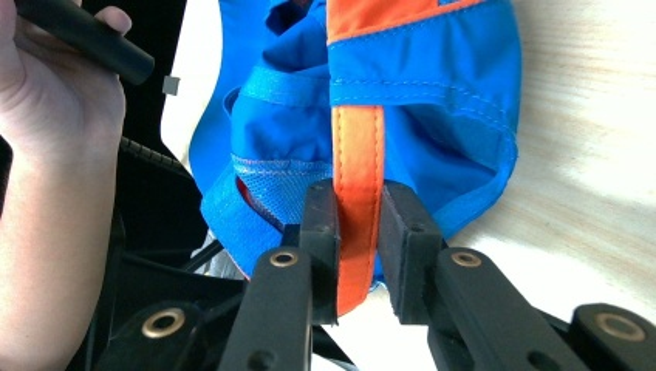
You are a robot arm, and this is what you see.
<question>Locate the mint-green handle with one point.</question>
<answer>This image doesn't seem to have a mint-green handle in it.</answer>
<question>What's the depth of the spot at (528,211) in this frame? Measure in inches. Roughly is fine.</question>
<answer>That's 5 inches.</answer>
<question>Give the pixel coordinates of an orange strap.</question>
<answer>(356,201)</answer>
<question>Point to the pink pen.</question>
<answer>I can't tell, because I don't see any pink pen.</answer>
